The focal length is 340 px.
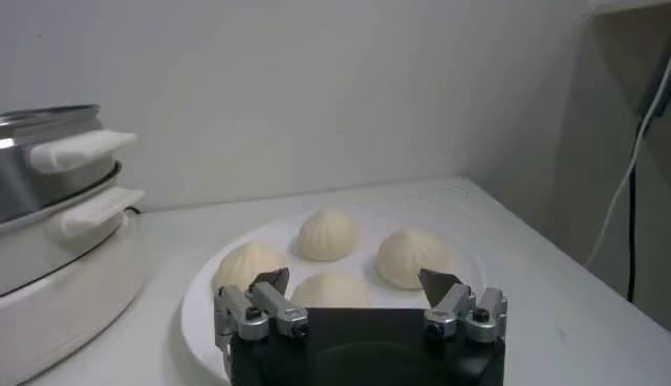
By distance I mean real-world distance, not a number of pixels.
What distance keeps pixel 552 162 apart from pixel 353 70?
42.5 centimetres

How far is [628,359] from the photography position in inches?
11.49

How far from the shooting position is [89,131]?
0.341m

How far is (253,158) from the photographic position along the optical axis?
2.096 feet

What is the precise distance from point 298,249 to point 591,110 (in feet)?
1.942

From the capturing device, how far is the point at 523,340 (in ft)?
1.039

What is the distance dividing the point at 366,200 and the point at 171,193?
1.229 ft

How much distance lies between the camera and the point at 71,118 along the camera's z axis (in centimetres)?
31.9

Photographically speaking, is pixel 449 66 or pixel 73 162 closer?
pixel 73 162

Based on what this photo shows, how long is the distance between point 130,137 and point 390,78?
0.413 m

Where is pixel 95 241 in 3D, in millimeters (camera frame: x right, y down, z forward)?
(-242, 47, 339)

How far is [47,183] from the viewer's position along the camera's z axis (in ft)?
0.965

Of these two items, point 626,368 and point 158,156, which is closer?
point 626,368

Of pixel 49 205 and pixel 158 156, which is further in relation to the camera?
pixel 158 156

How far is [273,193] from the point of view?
671mm

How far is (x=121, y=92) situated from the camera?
585 millimetres

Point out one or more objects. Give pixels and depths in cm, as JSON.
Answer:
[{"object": "shiny steamer", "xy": [47, 178], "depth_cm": 29.3}]

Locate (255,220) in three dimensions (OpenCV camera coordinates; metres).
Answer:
(-0.146, 0.045, 0.595)
